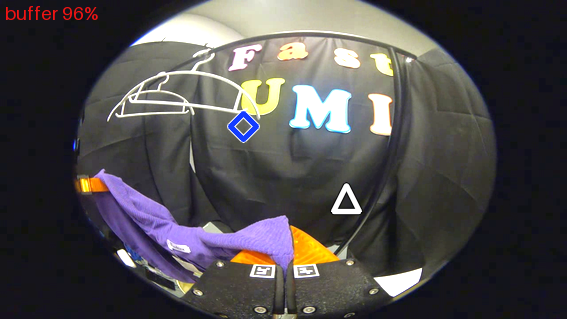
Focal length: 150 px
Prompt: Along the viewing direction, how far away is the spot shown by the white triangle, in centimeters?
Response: 82.9

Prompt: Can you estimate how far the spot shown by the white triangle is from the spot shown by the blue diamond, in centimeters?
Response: 85.1

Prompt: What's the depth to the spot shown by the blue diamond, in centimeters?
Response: 87.8

